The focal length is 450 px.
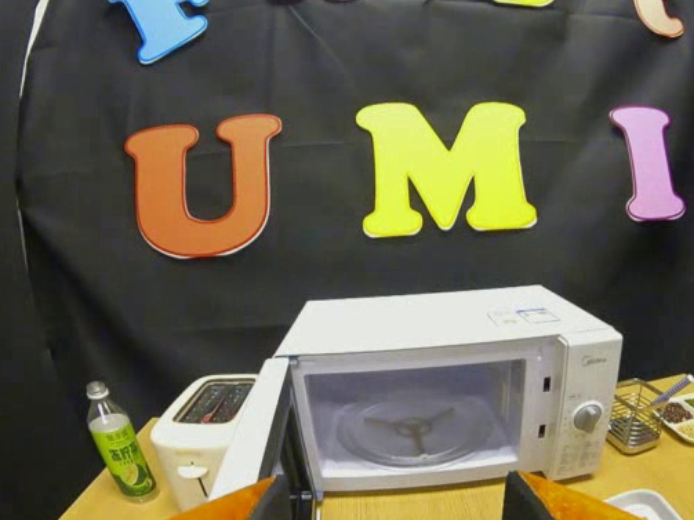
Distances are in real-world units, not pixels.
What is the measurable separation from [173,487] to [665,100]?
1.21m

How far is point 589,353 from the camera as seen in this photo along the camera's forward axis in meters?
0.42

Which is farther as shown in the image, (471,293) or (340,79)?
(340,79)

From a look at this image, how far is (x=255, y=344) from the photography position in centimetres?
78.2

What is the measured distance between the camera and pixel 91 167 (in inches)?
29.14

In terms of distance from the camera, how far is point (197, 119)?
76.9 cm

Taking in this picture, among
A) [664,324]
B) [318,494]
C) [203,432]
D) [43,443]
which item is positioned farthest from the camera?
[664,324]

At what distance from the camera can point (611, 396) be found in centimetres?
42.3

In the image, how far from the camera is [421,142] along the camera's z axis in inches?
31.19

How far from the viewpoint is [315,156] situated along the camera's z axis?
0.79m

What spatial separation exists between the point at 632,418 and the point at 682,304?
19.13 inches

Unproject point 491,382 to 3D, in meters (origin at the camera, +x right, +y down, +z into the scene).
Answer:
(0.209, 0.203, 0.593)

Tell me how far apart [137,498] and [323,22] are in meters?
0.98

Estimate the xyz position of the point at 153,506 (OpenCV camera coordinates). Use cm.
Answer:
(-28.0, 37.0, 47.3)

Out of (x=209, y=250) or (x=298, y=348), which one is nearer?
(x=298, y=348)

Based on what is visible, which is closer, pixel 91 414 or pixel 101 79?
pixel 91 414

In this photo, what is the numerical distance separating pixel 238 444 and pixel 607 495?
0.46 metres

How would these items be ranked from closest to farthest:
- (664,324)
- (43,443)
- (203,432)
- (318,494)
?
1. (203,432)
2. (318,494)
3. (43,443)
4. (664,324)

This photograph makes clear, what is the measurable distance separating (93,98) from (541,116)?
905 mm

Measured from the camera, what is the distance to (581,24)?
0.75 m

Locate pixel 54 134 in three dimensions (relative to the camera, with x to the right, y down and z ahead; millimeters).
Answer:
(-600, -296, 717)

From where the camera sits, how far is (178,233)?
769 millimetres

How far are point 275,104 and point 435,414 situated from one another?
26.64 inches
